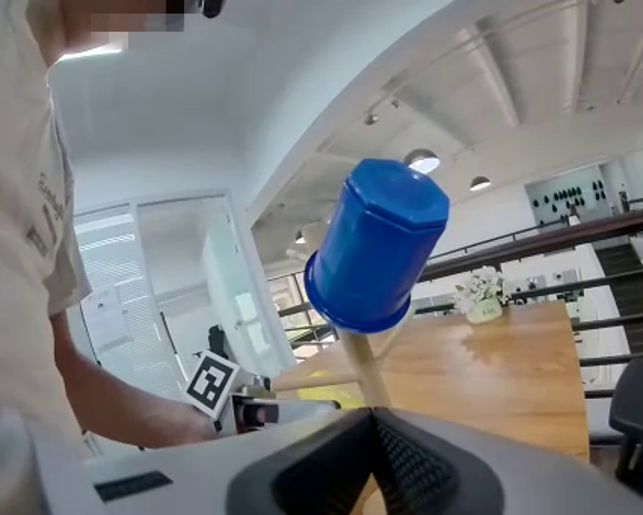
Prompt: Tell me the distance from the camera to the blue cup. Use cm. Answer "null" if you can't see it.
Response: ~9.4 cm.

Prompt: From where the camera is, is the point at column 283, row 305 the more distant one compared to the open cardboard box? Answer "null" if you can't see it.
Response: null

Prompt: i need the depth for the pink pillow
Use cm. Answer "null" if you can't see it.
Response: null

